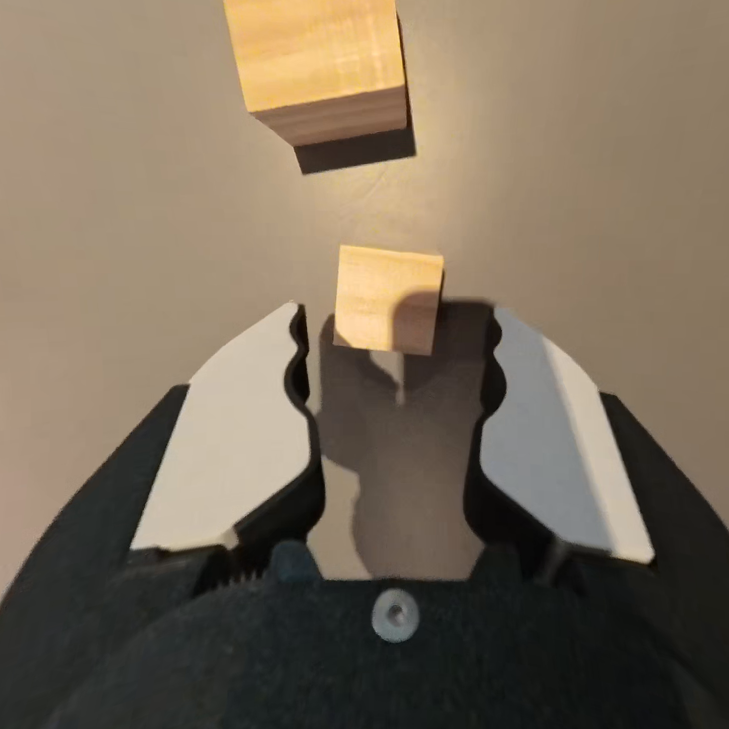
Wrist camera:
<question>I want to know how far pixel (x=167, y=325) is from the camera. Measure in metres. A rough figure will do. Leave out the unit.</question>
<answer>0.21</answer>
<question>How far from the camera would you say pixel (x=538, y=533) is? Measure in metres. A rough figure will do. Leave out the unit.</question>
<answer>0.06</answer>
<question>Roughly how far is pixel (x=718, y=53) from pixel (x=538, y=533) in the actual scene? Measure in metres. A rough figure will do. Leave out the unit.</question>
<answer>0.21</answer>
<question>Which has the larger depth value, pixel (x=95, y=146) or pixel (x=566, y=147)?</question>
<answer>pixel (x=95, y=146)</answer>
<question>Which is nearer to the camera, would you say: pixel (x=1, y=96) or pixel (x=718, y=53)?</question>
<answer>pixel (x=718, y=53)</answer>
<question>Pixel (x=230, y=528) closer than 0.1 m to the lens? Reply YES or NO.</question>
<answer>YES</answer>
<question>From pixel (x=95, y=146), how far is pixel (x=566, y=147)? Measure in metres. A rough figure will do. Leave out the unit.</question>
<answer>0.21</answer>
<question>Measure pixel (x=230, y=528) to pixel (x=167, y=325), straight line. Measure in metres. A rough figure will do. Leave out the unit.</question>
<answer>0.17</answer>
